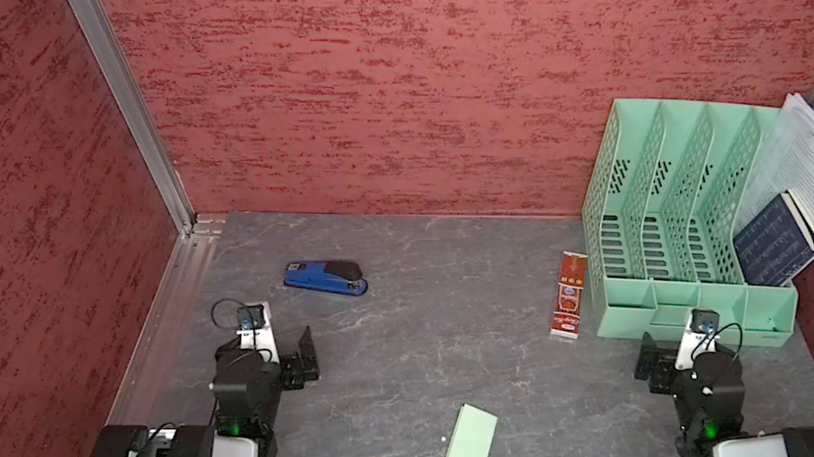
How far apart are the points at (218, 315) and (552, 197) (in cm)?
69.8
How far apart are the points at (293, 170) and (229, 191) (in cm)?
15.6
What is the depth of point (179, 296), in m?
1.16
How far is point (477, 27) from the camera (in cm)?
94.2
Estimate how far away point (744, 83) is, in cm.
102.5
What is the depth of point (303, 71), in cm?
100.7
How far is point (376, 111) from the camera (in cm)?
106.6
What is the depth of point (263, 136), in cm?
111.0
